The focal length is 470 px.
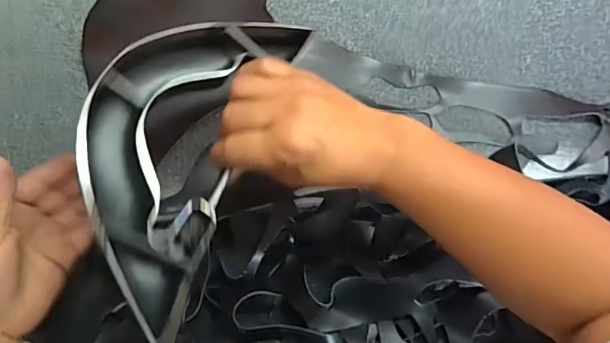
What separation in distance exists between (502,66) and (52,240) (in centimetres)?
46.1

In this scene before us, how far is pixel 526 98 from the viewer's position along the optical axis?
1.655ft

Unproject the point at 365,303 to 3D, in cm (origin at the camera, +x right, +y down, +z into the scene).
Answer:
(5.5, 12.2, 45.5)

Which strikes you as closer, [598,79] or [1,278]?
[1,278]

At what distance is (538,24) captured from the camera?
522 mm

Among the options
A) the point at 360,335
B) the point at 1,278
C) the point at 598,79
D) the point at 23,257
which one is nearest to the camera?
the point at 1,278

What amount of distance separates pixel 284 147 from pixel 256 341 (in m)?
0.22

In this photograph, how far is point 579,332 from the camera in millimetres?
344

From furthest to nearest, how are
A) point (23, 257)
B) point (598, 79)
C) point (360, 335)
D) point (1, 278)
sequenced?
point (598, 79), point (360, 335), point (23, 257), point (1, 278)

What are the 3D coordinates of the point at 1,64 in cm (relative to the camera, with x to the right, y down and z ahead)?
(-31.1, -10.8, 44.8)

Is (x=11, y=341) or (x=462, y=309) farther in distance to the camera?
(x=462, y=309)

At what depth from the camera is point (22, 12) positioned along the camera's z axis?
458mm

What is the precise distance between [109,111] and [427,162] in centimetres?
22.9

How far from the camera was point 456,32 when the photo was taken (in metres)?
0.51

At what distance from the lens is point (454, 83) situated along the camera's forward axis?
1.623 ft

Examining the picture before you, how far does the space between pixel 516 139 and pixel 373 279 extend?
0.20 meters

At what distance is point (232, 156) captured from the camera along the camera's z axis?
0.31 m

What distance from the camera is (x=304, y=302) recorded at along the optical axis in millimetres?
443

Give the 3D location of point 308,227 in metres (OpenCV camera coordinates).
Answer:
(0.003, 0.053, 0.456)

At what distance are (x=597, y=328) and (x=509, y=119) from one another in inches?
8.82

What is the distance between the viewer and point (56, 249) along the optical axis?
1.167 feet

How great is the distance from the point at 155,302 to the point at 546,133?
41.0 cm
